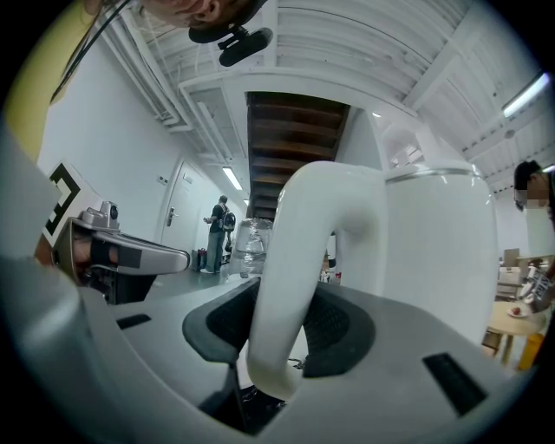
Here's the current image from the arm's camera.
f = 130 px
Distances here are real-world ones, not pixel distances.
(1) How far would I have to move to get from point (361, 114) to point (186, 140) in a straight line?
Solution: roughly 2.83 m
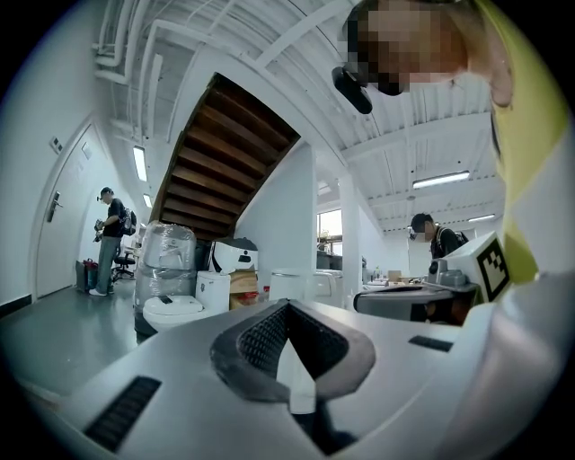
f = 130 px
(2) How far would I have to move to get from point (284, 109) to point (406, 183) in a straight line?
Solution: roughly 2.93 m
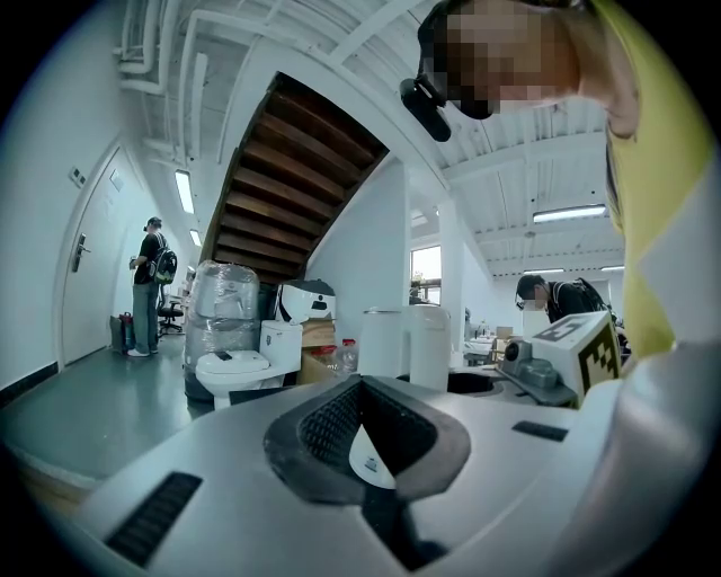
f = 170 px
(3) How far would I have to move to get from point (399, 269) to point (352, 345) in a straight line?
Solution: roughly 0.77 m
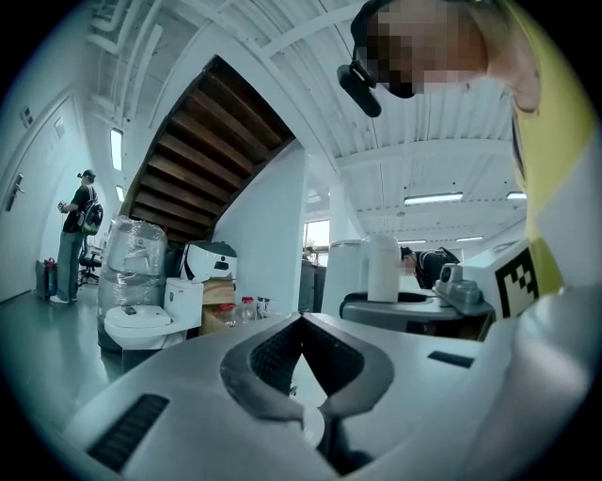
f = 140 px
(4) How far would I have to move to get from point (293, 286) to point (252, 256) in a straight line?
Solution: roughly 0.62 m
